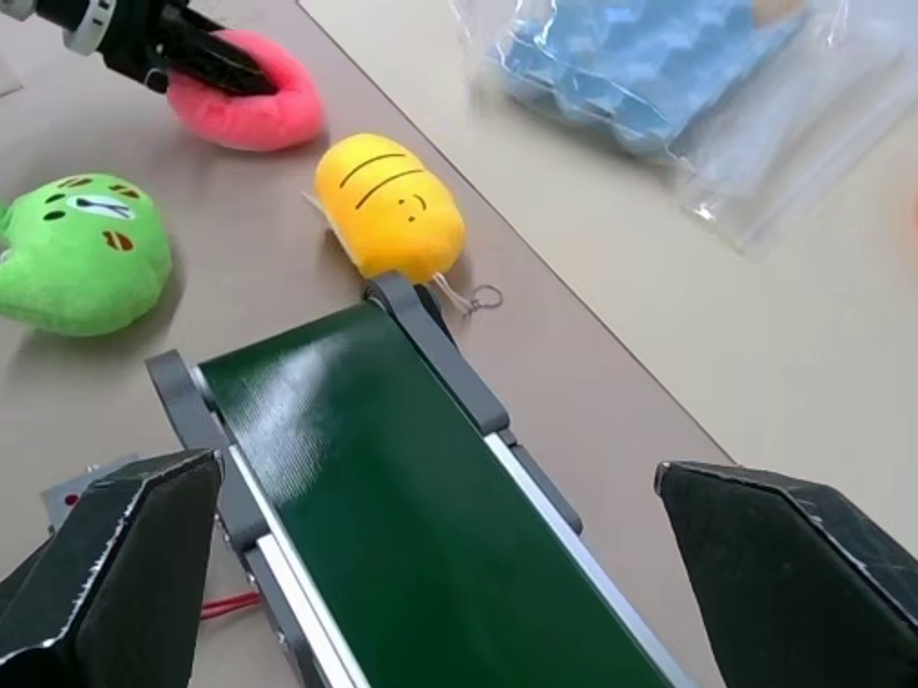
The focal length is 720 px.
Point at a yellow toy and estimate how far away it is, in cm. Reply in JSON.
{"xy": [392, 213], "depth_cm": 35.7}
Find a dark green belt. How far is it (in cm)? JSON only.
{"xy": [481, 636], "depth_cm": 21.1}
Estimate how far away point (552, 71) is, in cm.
46.7
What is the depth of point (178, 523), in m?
0.083
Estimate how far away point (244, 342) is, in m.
0.363
